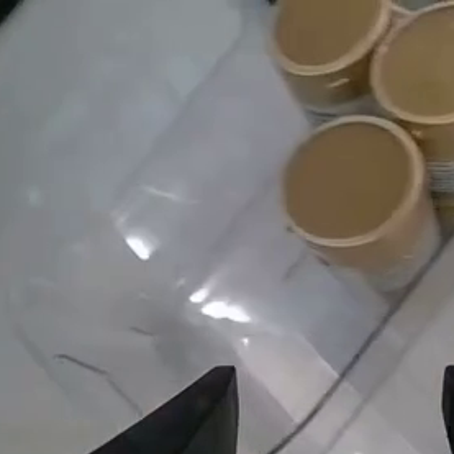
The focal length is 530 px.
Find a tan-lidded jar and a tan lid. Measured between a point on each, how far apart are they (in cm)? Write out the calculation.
Tan-lidded jar: pixel (358, 204), depth ≈ 21.0 cm
Tan lid: pixel (448, 58), depth ≈ 21.3 cm
Difference in the image plane ≈ 7.0 cm
Depth difference = 21.3 − 21.0 = 0.3 cm
Distance = √(difference in the image plane² + depth difference²) = √(7.0² + 0.3²) = 7.0 cm
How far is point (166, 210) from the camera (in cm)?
39.3
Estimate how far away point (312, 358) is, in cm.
32.1
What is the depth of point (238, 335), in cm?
34.3
